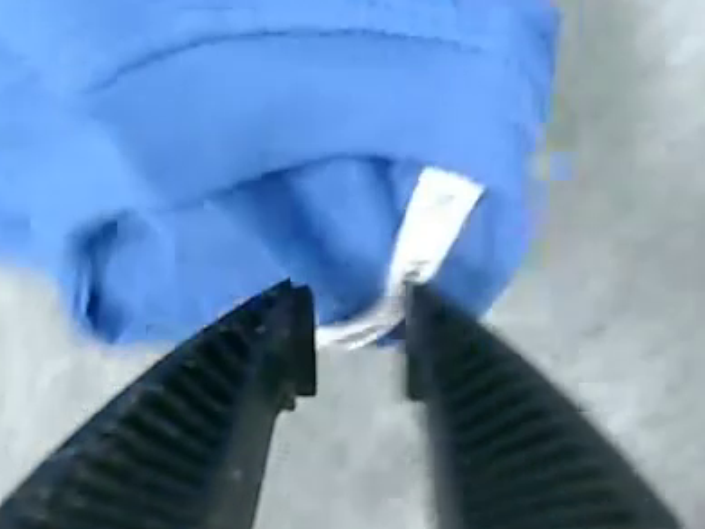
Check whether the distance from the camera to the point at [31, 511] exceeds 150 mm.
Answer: Nope
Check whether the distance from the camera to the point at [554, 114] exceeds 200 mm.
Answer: Nope
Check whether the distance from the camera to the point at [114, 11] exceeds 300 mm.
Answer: Nope
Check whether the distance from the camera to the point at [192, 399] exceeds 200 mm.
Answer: Nope
